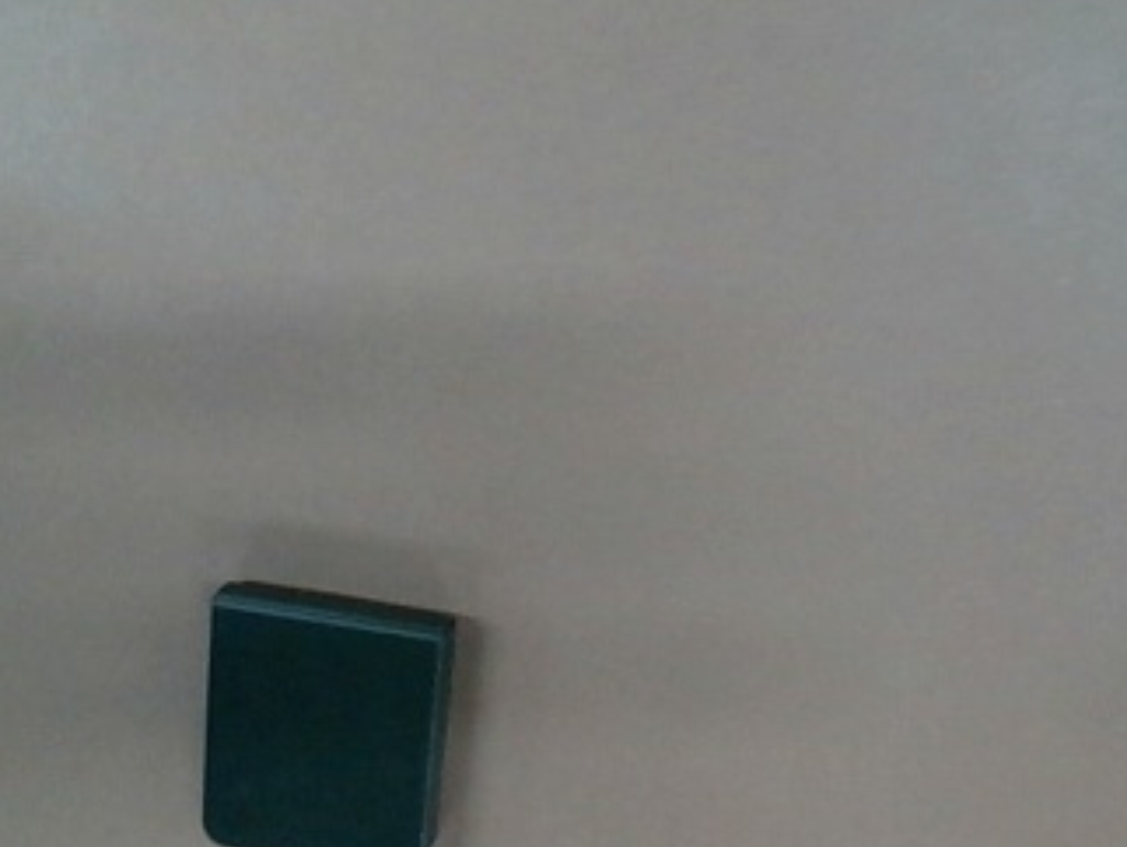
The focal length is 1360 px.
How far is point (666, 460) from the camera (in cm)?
39.7
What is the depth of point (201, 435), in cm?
40.8
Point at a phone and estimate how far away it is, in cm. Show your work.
Pixel: (327, 722)
Edges: (208, 715), (445, 743)
Span in pixels = √((445 - 208)² + (743 - 715)²) = 239 px
Physical span ≈ 7.2 cm
Distance = focal length · physical span / span in pixels = 1360 · 7.2 / 239 = 41.0 cm
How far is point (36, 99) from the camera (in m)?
0.386
